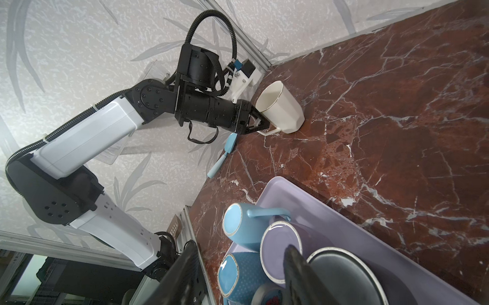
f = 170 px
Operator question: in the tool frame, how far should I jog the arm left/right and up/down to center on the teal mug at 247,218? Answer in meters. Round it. You'd move 0.02 m to the right and 0.15 m down.
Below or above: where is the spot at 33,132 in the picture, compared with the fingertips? The spot at 33,132 appears above the fingertips in the picture.
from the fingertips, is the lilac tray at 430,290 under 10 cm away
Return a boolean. false
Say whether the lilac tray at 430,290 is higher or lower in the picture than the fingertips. In the picture, the lilac tray at 430,290 appears lower than the fingertips.
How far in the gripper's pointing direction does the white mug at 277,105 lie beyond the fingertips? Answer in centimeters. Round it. It's 33 cm.
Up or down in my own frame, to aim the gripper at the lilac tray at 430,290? It's down in the gripper's frame.
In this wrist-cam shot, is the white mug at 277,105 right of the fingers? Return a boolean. true
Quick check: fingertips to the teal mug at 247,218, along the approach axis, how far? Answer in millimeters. Around 163 mm to go.
